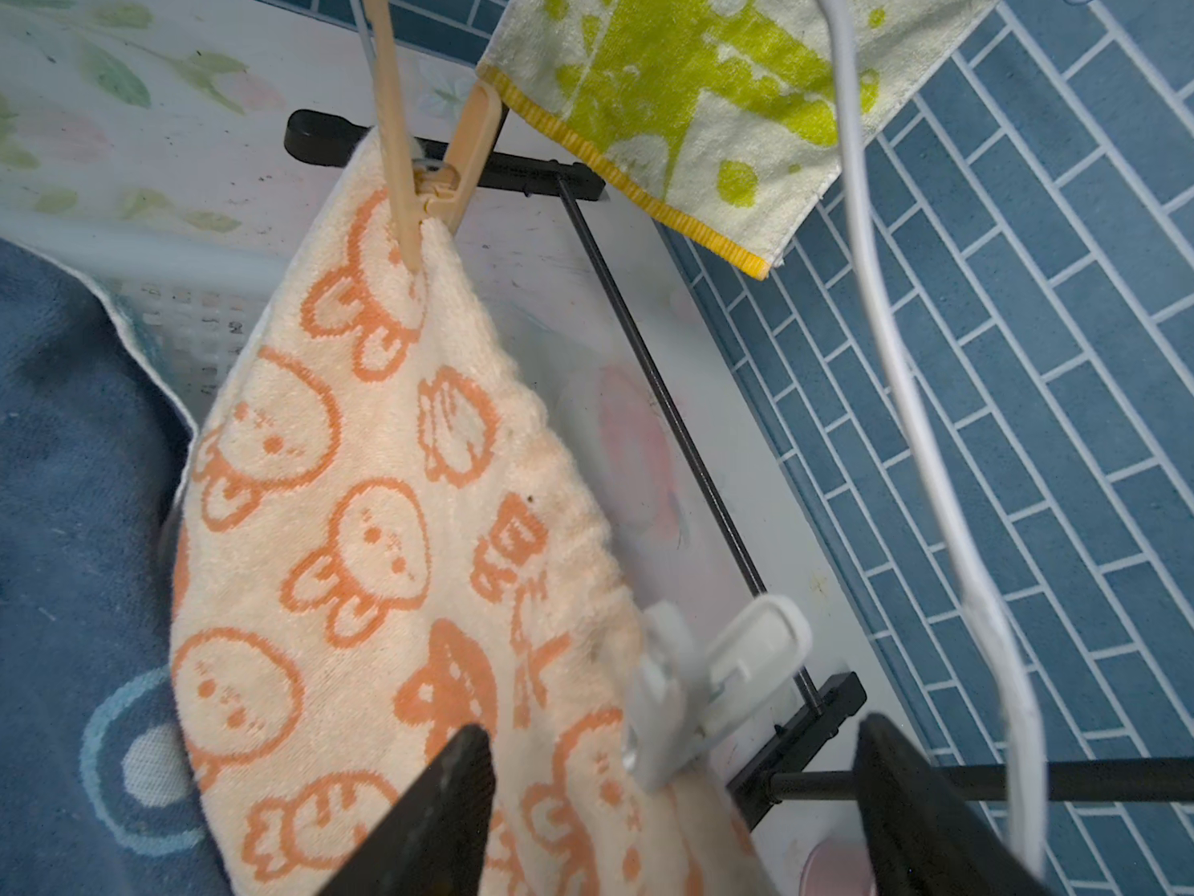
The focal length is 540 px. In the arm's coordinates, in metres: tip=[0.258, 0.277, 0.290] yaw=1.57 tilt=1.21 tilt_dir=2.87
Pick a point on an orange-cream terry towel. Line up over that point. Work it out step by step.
Orange-cream terry towel: pixel (383, 517)
Spot straight below the gripper: (349, 829)
Offset right in the image ≈ -0.043 m, after correcting for the viewing angle (in raw pixels, the point is right of the landing spot)
Offset up in the image ≈ 0.087 m
Image right, in the arm's axes = (cos(yaw), sin(yaw)) = (cos(1.57), sin(1.57)) = (0.001, 1.000)
Image up, in the arm's axes = (-sin(yaw), cos(yaw)) = (-1.000, 0.001)
Move = offset right × image right + offset up × image up = -0.043 × (0.001, 1.000) + 0.087 × (-1.000, 0.001) = (-0.087, -0.043) m
Goal = tip + move = (0.258, 0.277) + (-0.087, -0.043) = (0.171, 0.234) m
Distance to move = √((-0.087)² + (-0.043)²) = 0.097 m
Already lined up (within 0.02 m)? 0.097 ≥ 0.02, so no
